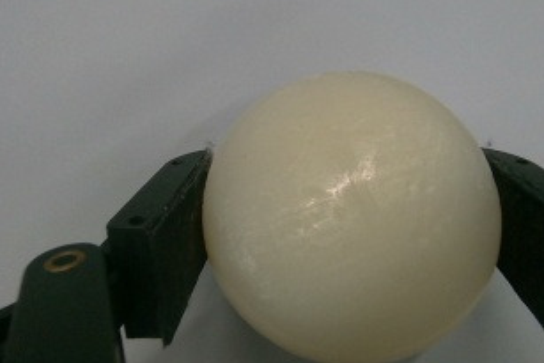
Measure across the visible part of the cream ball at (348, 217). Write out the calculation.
Physical size ~ 5.9 cm
Endpoints: (204, 217), (498, 217)
Size in the image = 498 - 204 = 294 px
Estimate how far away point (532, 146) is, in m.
0.12
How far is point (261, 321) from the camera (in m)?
0.07
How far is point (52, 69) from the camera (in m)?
0.13
